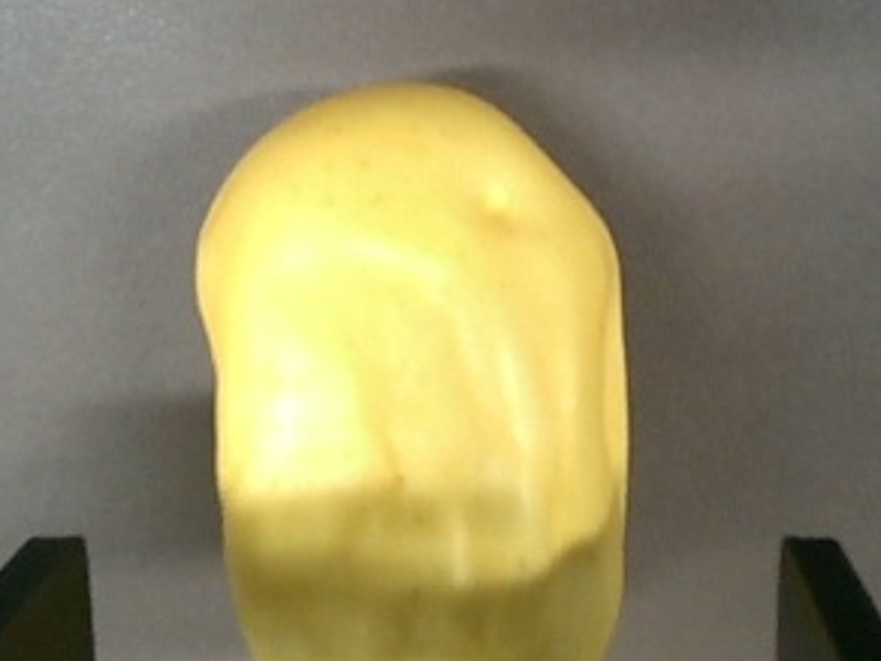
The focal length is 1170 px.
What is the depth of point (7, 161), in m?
0.176
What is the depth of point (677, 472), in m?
0.188
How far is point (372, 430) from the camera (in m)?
0.133
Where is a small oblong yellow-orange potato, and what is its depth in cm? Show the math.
Pixel: (411, 282)
Opposite edges: (218, 457), (626, 414)
Size in the image = √((626 - 218)² + (457 - 414)²) = 410 px
Actual size ≈ 5.0 cm
Depth = focal length · actual size / size in the image = 1170 · 5.0 / 410 = 14.3 cm
